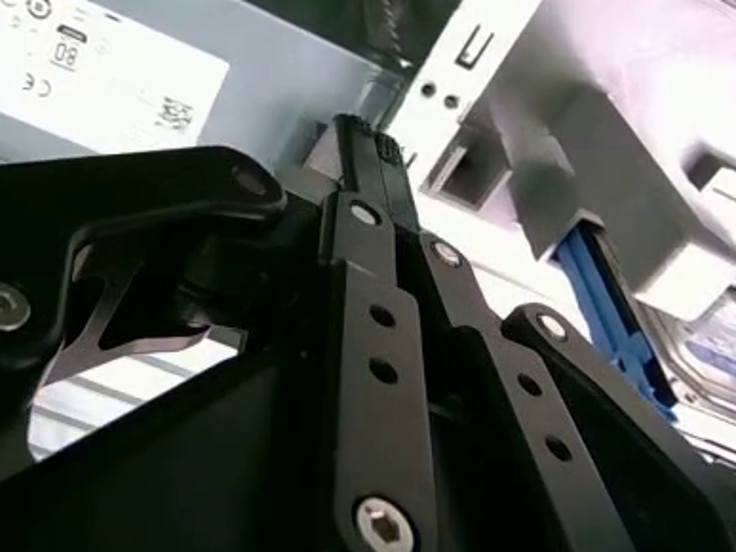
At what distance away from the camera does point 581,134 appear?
36.2cm

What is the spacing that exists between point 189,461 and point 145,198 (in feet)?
0.130

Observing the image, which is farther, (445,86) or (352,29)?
(352,29)

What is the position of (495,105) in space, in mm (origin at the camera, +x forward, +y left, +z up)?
(377, -63, 85)

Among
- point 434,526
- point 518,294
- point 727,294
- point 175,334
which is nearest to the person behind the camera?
point 434,526

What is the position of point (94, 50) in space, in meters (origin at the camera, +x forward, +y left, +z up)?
(0.196, 0.075, 0.062)

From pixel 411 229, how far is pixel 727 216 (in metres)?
0.342

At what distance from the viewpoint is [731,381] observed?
1.043 ft

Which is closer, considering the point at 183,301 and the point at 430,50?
the point at 183,301

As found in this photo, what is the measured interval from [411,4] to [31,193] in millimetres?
212

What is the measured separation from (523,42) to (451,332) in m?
0.284

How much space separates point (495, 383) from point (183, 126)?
0.145 m

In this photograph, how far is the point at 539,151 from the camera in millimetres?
392

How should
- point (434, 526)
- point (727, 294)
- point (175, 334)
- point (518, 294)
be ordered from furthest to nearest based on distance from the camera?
1. point (518, 294)
2. point (727, 294)
3. point (175, 334)
4. point (434, 526)

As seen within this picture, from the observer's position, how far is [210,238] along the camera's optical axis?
107mm

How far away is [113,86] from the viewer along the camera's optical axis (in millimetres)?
203

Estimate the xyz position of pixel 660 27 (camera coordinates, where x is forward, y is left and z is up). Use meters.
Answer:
(0.355, -0.137, 0.117)

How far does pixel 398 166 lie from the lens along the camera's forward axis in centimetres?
15.3

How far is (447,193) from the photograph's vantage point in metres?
0.362

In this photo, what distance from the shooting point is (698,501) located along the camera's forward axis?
99 mm

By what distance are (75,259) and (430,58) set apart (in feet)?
0.410

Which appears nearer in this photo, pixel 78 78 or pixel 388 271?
pixel 388 271

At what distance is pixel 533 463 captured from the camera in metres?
0.084
